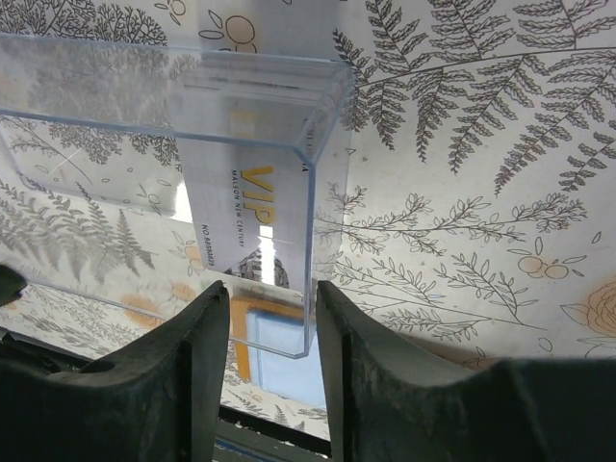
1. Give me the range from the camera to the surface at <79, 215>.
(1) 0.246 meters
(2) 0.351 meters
(1)
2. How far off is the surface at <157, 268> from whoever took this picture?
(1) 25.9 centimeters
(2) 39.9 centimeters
(1)
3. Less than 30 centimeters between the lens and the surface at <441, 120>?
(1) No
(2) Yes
(2)
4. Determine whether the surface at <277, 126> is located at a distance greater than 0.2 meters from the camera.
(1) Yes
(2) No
(2)
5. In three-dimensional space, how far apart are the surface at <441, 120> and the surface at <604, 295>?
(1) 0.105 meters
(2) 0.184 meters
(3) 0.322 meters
(1)
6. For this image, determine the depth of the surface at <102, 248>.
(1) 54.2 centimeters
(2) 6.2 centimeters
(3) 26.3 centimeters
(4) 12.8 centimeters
(3)
